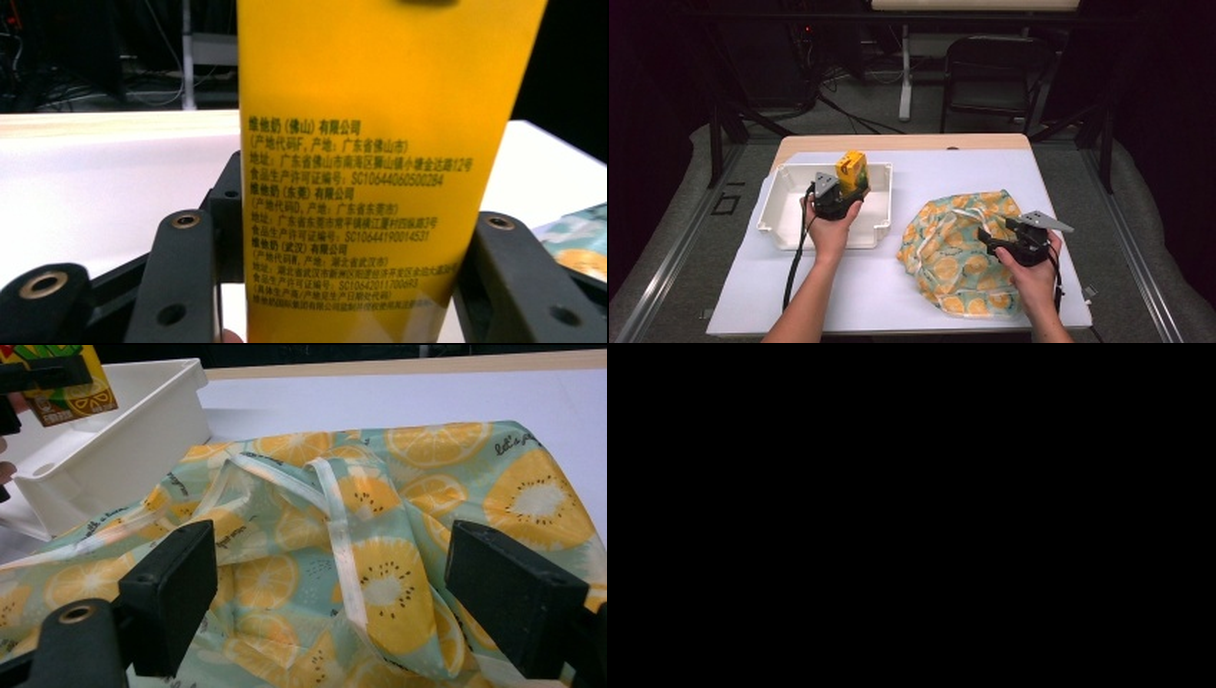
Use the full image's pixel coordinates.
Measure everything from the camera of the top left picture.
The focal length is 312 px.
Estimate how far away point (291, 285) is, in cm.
6.9
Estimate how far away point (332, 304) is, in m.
0.072
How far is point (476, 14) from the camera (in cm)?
4.9
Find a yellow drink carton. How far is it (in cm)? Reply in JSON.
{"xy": [380, 156], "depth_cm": 5.8}
